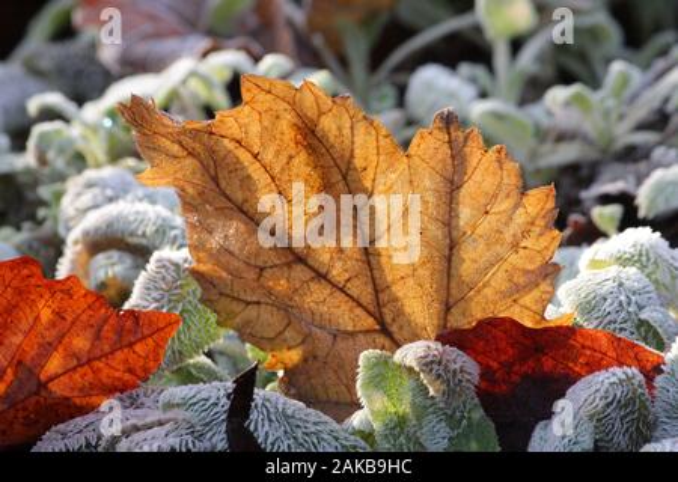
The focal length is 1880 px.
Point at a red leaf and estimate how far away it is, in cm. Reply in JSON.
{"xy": [540, 368], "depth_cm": 39.5}
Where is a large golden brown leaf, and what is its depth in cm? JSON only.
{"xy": [347, 282], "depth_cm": 41.6}
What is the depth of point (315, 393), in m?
0.421
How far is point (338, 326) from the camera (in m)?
0.419
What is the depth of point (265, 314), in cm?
41.4
